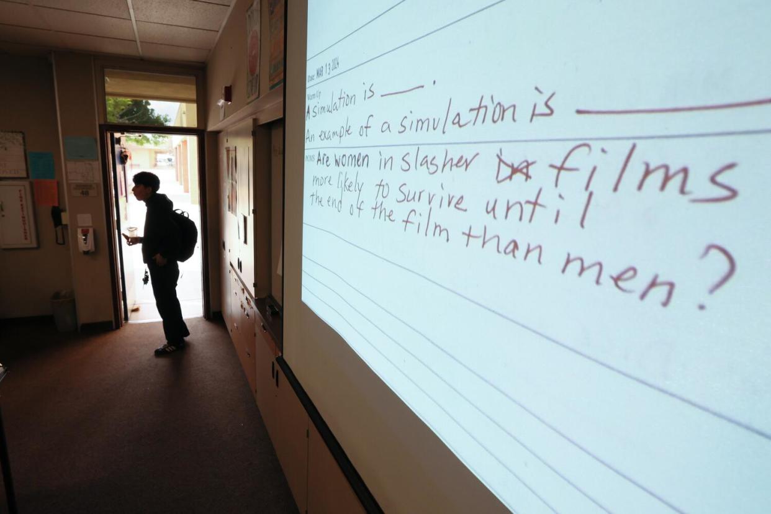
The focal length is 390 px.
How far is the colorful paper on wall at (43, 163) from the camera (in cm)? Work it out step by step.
Endpoints: (28, 165), (55, 165)
Physical size ≈ 26.4 cm
Apparent size = 55 - 28 = 27 px
Distance = focal length · physical size / apparent size = 390 · 26.4 / 27 = 381.3 cm
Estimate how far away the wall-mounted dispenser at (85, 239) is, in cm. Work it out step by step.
Endpoints: (85, 227), (86, 254)
Physical size ≈ 25.9 cm
Apparent size = √((86 - 85)² + (254 - 227)²) = 27 px
Distance = focal length · physical size / apparent size = 390 · 25.9 / 27 = 374.1 cm
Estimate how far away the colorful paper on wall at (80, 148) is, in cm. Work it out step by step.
Endpoints: (63, 148), (97, 148)
Physical size ≈ 31.8 cm
Apparent size = 97 - 63 = 34 px
Distance = focal length · physical size / apparent size = 390 · 31.8 / 34 = 364.8 cm
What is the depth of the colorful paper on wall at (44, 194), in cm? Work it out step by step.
Endpoints: (45, 179), (45, 206)
Physical size ≈ 27.5 cm
Apparent size = 206 - 179 = 27 px
Distance = focal length · physical size / apparent size = 390 · 27.5 / 27 = 397.2 cm
